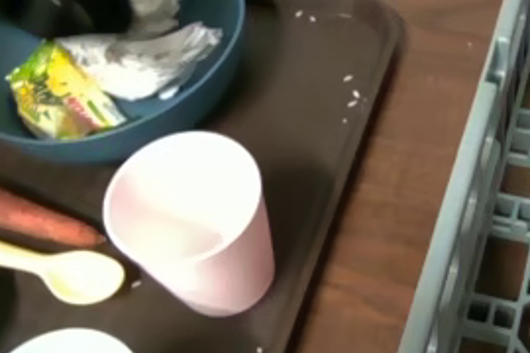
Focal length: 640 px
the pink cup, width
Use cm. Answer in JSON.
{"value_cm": 7}
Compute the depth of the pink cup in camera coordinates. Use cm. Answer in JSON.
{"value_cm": 34}
